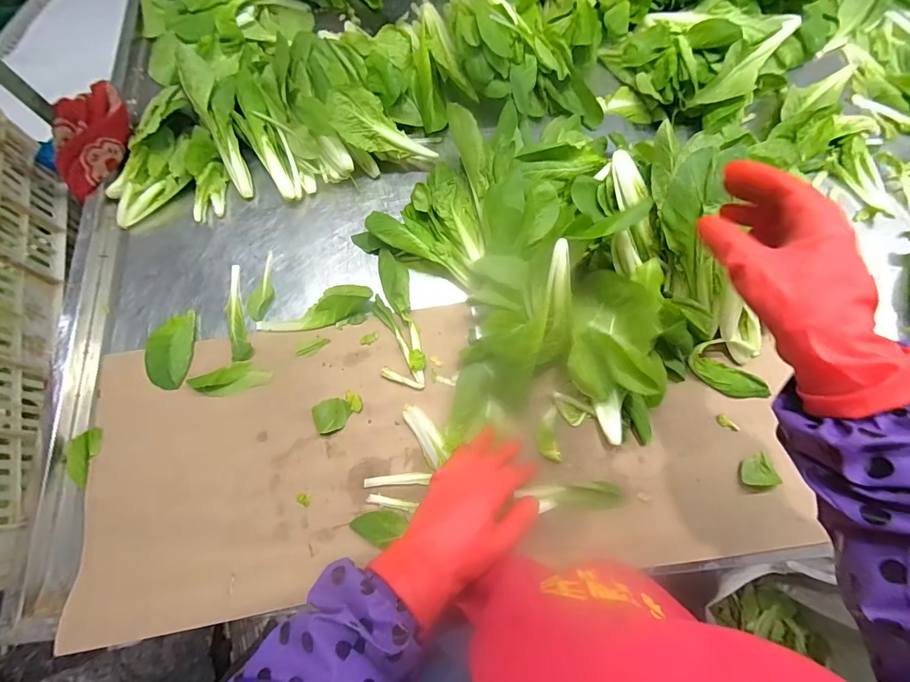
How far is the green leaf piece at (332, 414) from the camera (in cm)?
45.3
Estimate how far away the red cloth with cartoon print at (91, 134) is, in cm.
52.4
